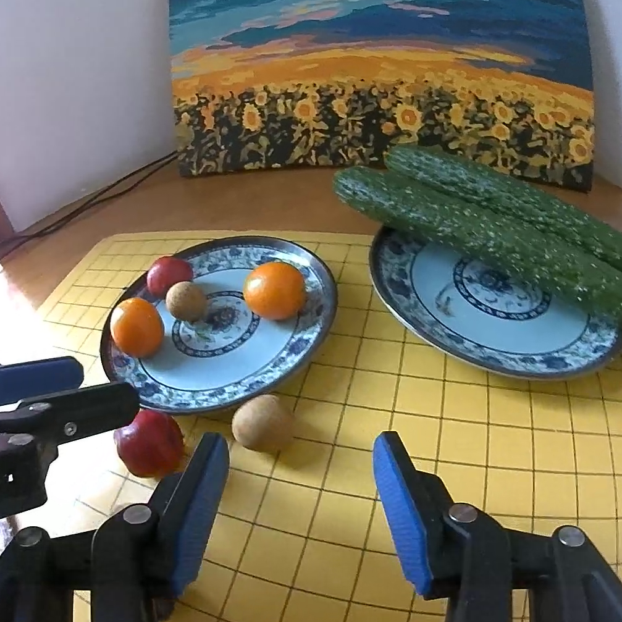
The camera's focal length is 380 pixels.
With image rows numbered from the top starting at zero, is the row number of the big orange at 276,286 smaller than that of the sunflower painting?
no

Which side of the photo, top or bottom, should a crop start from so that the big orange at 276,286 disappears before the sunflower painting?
bottom

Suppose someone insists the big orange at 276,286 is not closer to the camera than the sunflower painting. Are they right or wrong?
wrong

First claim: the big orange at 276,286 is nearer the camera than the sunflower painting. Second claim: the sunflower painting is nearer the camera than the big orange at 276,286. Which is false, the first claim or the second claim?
the second claim

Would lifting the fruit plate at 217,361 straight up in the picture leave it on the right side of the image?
no

